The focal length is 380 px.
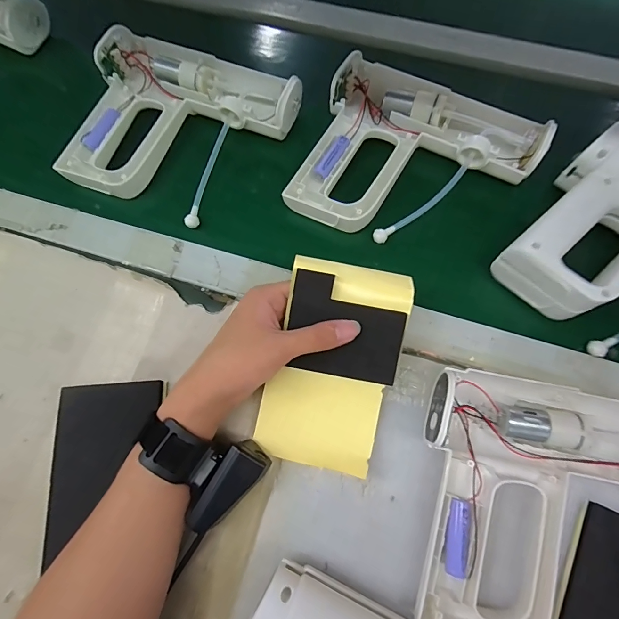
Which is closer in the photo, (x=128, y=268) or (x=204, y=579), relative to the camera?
(x=204, y=579)

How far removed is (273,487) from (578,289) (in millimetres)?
294

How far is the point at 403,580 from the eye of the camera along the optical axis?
290mm

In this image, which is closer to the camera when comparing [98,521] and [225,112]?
[98,521]

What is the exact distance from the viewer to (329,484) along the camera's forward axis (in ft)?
1.046

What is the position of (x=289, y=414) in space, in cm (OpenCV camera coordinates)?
(-1.7, 8.8, 31.4)

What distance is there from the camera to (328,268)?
300mm

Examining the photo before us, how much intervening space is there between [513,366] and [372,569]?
8.13 inches

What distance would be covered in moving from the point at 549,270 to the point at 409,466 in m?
0.197

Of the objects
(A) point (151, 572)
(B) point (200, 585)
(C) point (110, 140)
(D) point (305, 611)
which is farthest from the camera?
(C) point (110, 140)

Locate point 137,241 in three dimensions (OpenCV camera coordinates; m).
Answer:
(-0.178, -0.070, 0.390)

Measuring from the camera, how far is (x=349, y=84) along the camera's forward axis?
1.292 feet

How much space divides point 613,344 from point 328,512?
28.6cm

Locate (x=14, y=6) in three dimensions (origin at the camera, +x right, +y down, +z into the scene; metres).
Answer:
(-0.345, -0.354, 0.440)

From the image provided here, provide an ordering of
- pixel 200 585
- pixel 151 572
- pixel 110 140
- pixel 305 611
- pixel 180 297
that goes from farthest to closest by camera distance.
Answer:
1. pixel 110 140
2. pixel 180 297
3. pixel 200 585
4. pixel 151 572
5. pixel 305 611

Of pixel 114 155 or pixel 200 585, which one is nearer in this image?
pixel 200 585

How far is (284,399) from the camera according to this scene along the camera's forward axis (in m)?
0.316

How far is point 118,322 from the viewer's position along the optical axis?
1.200 feet

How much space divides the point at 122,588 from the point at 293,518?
128mm

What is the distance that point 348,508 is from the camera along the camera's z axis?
313mm

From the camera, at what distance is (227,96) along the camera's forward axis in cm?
39.7

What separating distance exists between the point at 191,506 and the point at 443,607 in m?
0.196

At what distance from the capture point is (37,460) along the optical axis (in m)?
0.329
